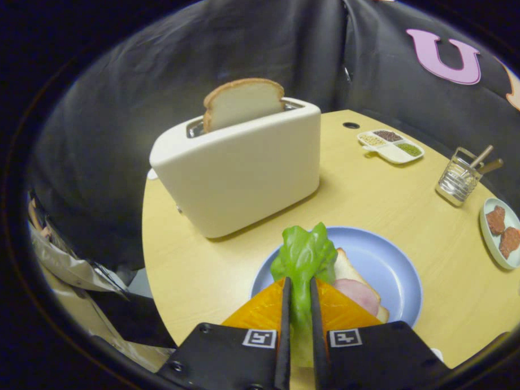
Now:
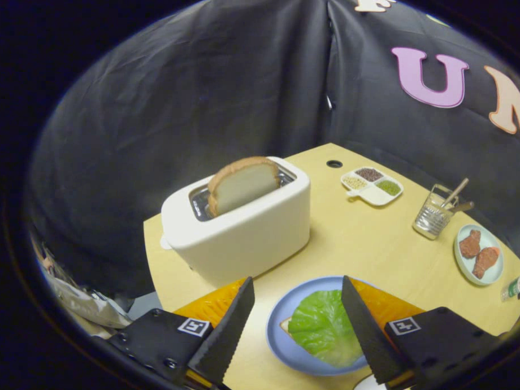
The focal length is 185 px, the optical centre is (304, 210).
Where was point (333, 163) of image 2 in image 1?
[350, 125]
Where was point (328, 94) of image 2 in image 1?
[345, 65]
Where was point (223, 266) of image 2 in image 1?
[210, 201]
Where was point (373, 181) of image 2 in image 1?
[392, 141]
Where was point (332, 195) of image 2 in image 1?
[347, 150]
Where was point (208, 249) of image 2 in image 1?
[192, 170]
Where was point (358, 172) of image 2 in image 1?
[376, 133]
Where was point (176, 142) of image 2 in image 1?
[187, 104]
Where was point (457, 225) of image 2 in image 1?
[481, 197]
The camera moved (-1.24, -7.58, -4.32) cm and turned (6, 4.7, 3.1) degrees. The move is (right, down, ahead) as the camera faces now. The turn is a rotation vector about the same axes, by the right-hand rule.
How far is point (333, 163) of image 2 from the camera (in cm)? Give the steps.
Same point in image 1: (350, 125)
Lens distortion: too large to triangulate
Estimated depth ≈ 62.8 cm
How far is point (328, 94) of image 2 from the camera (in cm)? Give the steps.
Same point in image 1: (345, 65)
Lens distortion: too large to triangulate
Estimated depth ≈ 70.9 cm
